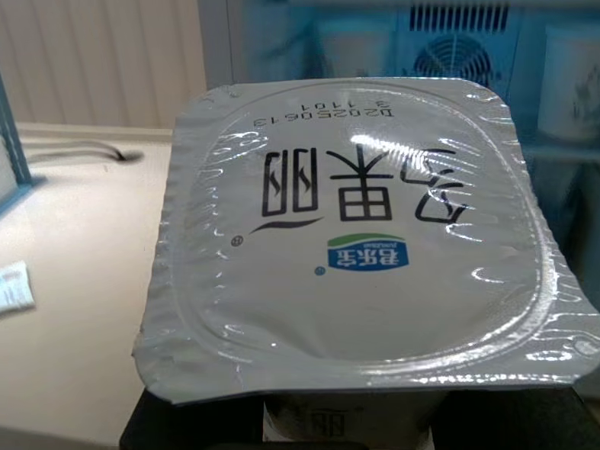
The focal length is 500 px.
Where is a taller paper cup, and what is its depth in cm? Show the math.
Position in the image: (580, 79)
Edge pixels: (583, 140), (594, 22)
Size in pixels = sqrt((594 - 583)^2 + (140 - 22)^2) = 119 px
Physical size ≈ 9.7 cm
Depth = focal length * physical size / size in pixels = 500 * 9.7 / 119 = 40.8 cm
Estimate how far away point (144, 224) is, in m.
0.742
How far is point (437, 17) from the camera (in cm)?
49.5
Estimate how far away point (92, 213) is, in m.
0.776
